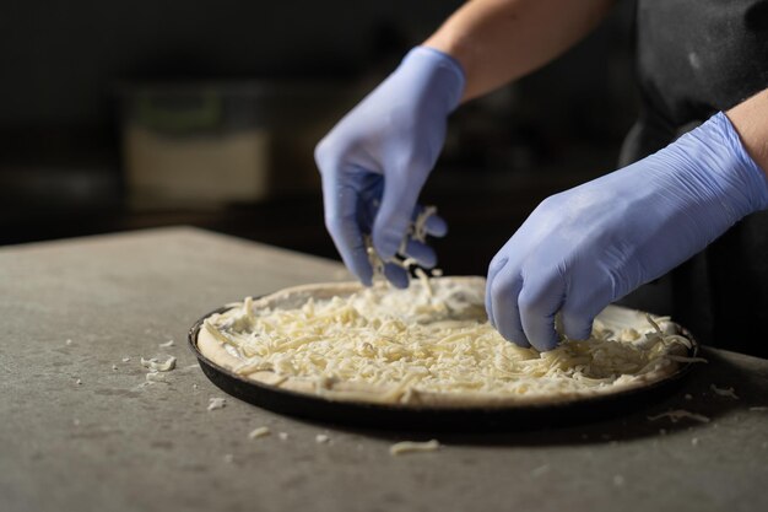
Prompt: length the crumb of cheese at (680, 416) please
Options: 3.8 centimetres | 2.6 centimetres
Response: 3.8 centimetres

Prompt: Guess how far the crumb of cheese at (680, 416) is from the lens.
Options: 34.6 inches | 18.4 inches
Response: 34.6 inches

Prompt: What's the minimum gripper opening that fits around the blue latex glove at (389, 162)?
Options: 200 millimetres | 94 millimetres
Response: 94 millimetres

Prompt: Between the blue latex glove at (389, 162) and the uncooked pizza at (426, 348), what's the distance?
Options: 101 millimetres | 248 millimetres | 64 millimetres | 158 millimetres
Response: 248 millimetres

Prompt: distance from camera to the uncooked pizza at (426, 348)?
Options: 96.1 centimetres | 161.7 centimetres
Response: 96.1 centimetres

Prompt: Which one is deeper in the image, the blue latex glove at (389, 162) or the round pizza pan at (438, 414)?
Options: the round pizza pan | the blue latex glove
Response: the blue latex glove

